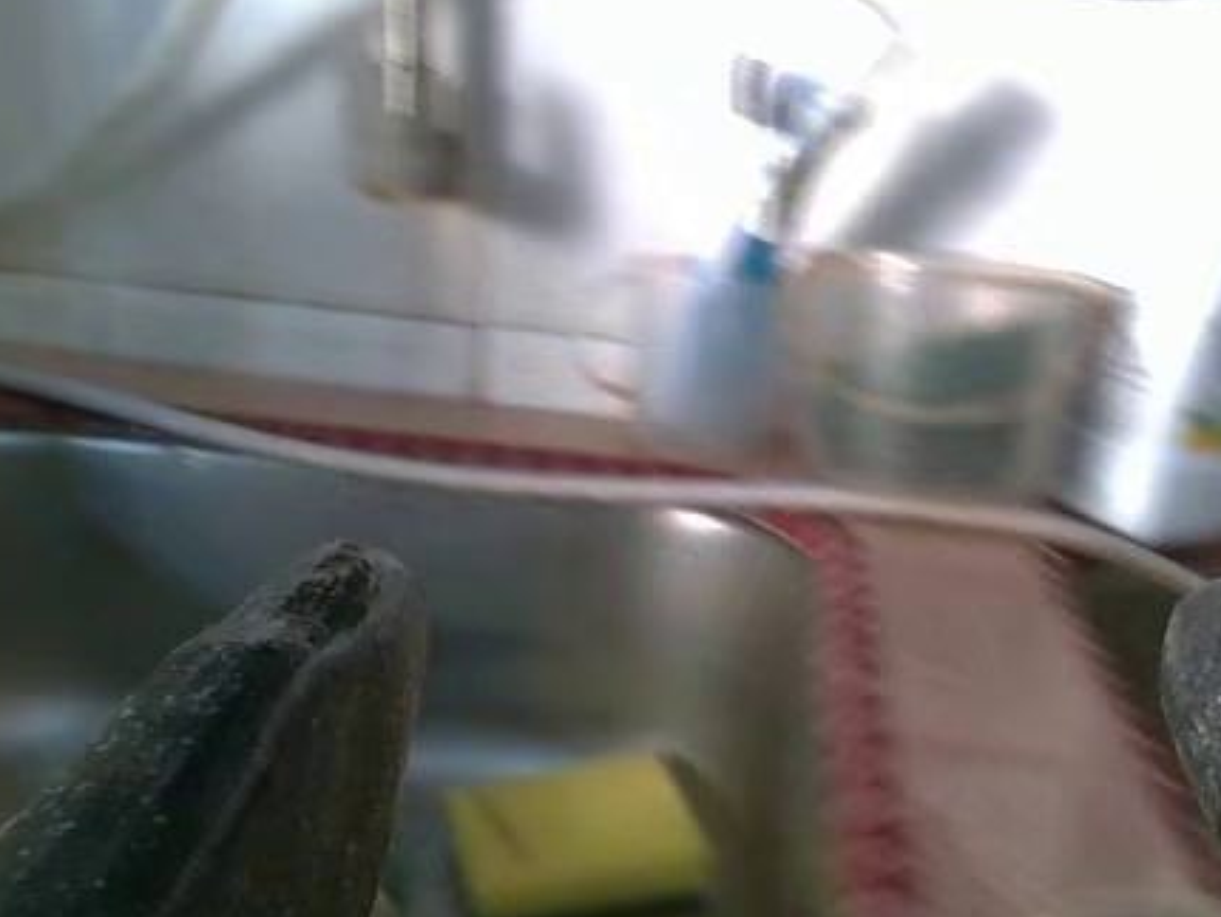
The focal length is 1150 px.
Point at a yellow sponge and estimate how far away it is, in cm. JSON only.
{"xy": [600, 836], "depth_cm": 45.6}
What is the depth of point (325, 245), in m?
0.525
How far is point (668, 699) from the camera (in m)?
0.490
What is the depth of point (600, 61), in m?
0.491
